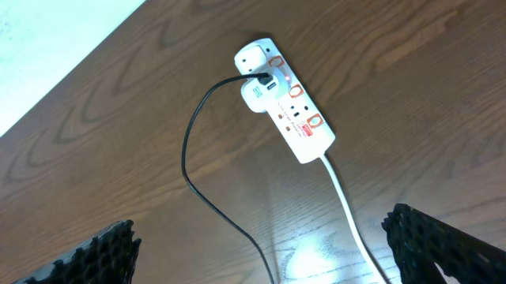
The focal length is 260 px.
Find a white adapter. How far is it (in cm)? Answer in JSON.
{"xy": [274, 95], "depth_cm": 36.3}
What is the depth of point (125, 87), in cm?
50.8
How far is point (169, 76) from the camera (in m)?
0.477
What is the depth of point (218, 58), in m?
0.445
